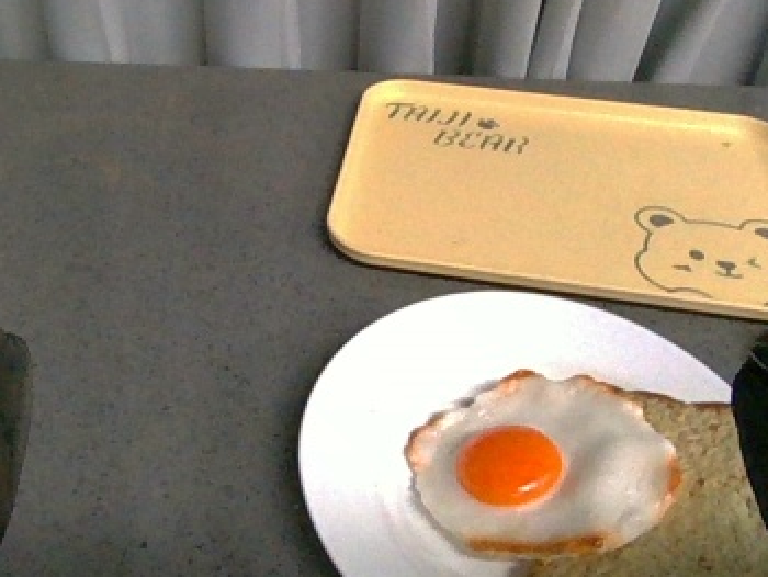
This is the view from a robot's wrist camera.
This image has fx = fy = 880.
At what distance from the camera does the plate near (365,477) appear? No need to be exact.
0.36 m

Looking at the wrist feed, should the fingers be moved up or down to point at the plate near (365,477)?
down

